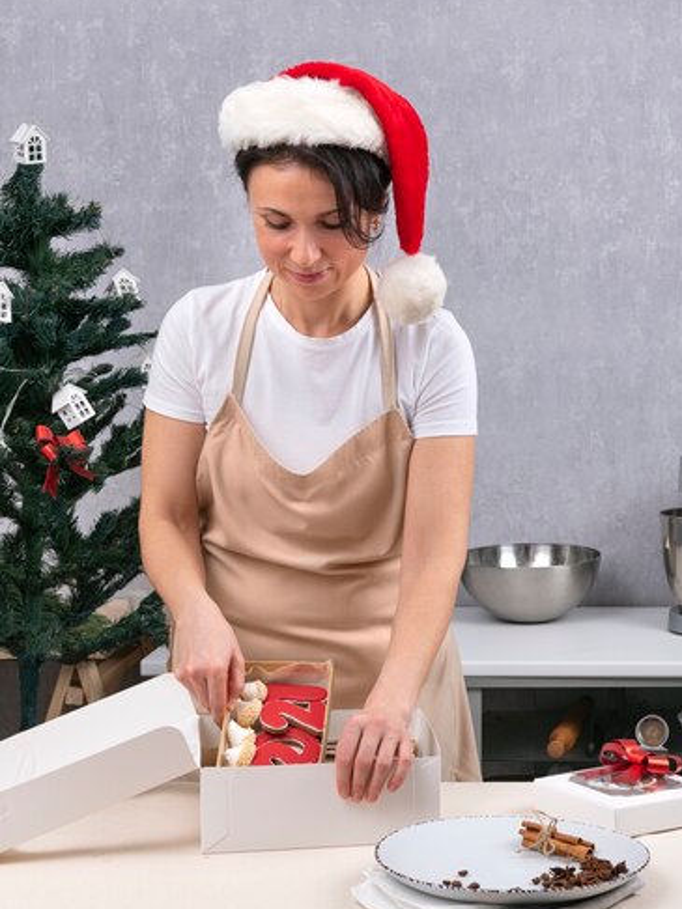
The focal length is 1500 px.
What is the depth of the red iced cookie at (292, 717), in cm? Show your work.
Edges: (259, 717), (326, 719)
Physical size ≈ 7.1 cm
Size in the image = sqrt((326 - 259)^2 + (719 - 717)^2) = 67 px
Distance = focal length * physical size / size in the image = 1500 * 7.1 / 67 = 159.0 cm
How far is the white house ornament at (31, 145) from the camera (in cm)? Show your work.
Edges: (28, 123), (28, 166)
Physical size ≈ 7.5 cm
Size in the image = 166 - 123 = 43 px
Distance = focal length * physical size / size in the image = 1500 * 7.5 / 43 = 261.6 cm
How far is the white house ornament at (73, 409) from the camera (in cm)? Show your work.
Edges: (60, 387), (85, 423)
Physical size ≈ 7.4 cm
Size in the image = sqrt((85 - 60)^2 + (423 - 387)^2) = 44 px
Distance = focal length * physical size / size in the image = 1500 * 7.4 / 44 = 252.3 cm
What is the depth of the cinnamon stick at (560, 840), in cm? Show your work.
Edges: (519, 831), (595, 848)
Physical size ≈ 7.6 cm
Size in the image = sqrt((595 - 519)^2 + (848 - 831)^2) = 78 px
Distance = focal length * physical size / size in the image = 1500 * 7.6 / 78 = 146.2 cm
